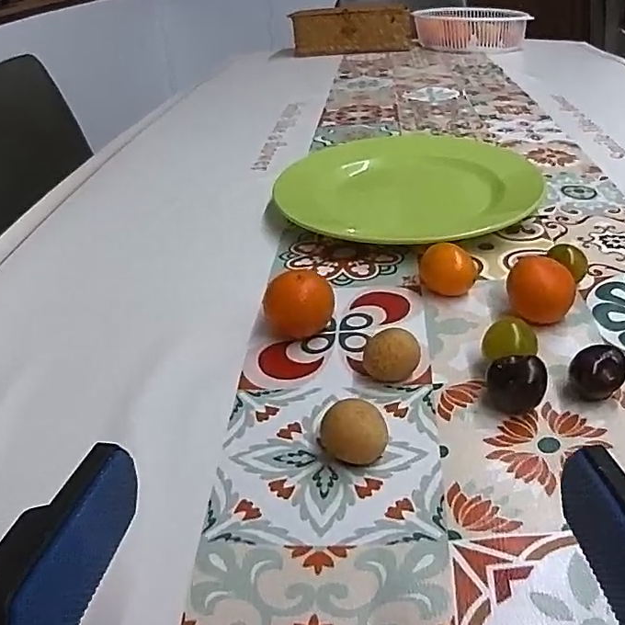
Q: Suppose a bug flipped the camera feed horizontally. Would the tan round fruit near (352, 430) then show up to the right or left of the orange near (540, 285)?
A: Right.
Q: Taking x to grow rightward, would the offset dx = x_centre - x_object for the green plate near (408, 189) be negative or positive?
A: Negative.
